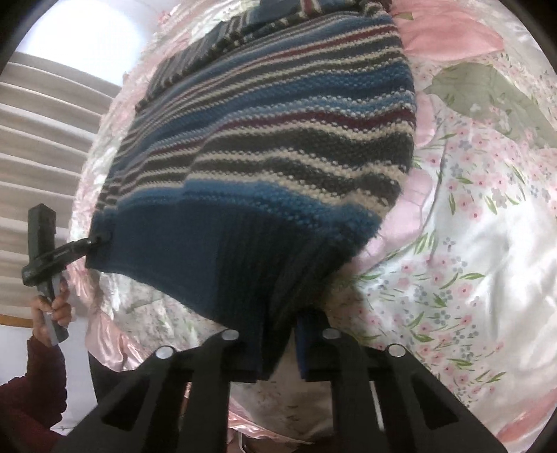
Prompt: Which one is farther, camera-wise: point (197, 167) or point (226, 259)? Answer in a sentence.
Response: The more distant is point (197, 167).

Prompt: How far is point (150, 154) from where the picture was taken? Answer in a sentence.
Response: It's roughly 24.7 cm from the lens.

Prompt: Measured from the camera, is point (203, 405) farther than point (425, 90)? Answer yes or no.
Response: No

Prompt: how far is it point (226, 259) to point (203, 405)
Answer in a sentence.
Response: I'd say 10.6 cm.

